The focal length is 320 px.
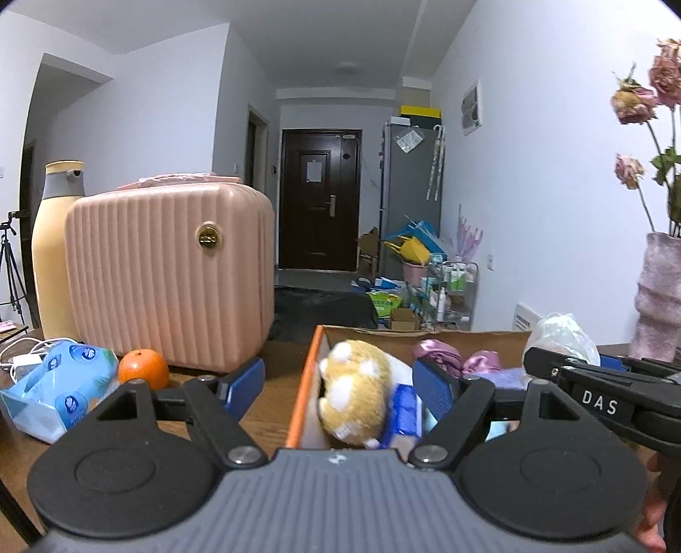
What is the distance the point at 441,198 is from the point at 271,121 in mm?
2607

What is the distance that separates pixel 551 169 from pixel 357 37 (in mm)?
2503

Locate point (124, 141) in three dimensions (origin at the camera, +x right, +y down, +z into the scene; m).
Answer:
(-2.034, -1.349, 2.290)

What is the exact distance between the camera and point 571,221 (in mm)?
920

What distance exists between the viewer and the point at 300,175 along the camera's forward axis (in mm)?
4503

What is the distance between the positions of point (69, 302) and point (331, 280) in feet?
12.937

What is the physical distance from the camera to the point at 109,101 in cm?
218.8

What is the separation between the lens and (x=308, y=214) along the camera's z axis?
15.203 feet

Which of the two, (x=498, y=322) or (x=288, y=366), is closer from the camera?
(x=288, y=366)

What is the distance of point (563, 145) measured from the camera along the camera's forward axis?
917mm

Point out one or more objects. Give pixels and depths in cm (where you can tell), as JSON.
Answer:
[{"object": "ribbed pink case", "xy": [170, 277], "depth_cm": 33.5}, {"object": "yellow plush toy", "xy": [358, 391], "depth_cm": 24.6}, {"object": "blue tissue pack", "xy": [64, 383]}, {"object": "orange-rimmed cardboard box", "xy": [304, 383], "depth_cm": 24.8}, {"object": "desk", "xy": [264, 409], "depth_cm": 32.0}]

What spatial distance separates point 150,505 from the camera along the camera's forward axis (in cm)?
3.8

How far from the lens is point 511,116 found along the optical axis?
131.4cm

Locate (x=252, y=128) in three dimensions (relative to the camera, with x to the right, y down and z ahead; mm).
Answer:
(-1072, -1927, 3517)

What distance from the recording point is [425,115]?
269.7 cm

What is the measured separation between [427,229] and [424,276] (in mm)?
399

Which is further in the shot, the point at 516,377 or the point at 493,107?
the point at 493,107

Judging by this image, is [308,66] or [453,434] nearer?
[453,434]
